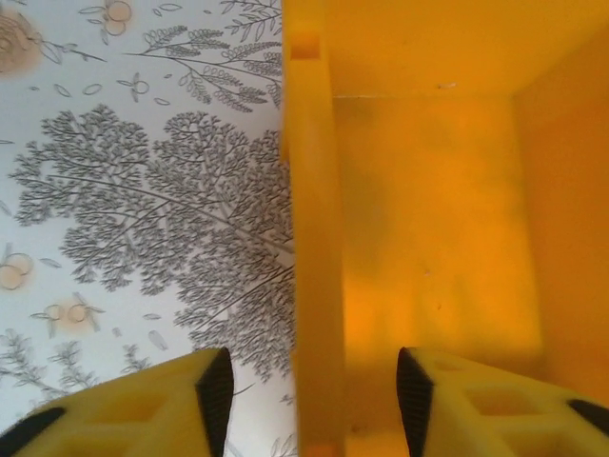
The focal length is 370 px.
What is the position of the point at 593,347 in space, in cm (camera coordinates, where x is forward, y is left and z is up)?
(13.8, -10.7, -4.5)

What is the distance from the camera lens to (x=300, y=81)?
0.082 m

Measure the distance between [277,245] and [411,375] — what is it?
0.282 ft

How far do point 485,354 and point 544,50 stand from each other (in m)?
0.123

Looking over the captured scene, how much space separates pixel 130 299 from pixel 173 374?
85 mm

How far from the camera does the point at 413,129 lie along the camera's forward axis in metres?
0.166

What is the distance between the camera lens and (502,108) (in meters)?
0.171

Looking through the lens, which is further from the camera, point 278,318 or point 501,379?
point 278,318

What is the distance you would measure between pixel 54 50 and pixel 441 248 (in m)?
0.188

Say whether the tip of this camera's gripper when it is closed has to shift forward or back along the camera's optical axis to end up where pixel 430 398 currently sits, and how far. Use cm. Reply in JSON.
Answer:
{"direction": "back", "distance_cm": 2.3}

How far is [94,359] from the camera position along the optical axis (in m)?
0.145

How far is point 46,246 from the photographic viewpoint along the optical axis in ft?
0.486

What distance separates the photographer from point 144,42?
0.532 feet

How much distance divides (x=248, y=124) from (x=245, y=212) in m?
0.039

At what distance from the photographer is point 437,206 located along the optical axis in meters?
0.163

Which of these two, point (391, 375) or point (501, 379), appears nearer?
point (501, 379)

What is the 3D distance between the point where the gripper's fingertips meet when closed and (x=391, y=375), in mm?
73

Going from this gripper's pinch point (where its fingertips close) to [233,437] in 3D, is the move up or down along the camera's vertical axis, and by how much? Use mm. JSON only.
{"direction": "down", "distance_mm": 48}

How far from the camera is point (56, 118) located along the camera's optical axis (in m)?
0.155

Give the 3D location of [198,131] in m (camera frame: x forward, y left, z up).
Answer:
(0.159, 0.047, 0.042)

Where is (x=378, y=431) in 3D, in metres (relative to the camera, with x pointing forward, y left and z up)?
(0.150, -0.029, -0.083)

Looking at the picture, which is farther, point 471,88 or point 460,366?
point 471,88

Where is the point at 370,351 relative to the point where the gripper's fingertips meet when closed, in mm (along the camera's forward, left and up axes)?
(59, -24, -16)

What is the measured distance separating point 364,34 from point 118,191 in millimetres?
114

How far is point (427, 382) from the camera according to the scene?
0.072m
